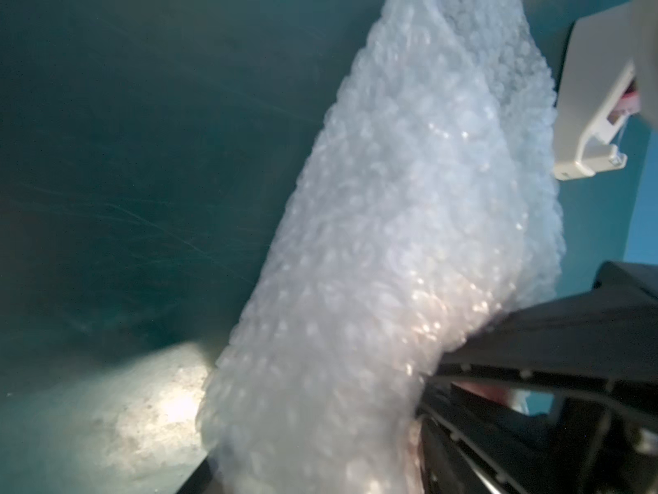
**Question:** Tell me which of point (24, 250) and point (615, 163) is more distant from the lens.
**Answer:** Point (615, 163).

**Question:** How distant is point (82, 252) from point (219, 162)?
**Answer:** Approximately 5.4 centimetres.

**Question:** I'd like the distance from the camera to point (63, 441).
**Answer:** Approximately 10.1 centimetres.

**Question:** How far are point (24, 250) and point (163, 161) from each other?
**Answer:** Approximately 4.8 centimetres.

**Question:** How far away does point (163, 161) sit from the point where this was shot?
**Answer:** Approximately 10.2 centimetres.

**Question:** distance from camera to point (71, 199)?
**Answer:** Approximately 9.2 centimetres.

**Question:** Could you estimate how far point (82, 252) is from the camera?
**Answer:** Approximately 9.5 centimetres.

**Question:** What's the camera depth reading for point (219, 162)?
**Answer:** Approximately 11.2 centimetres.

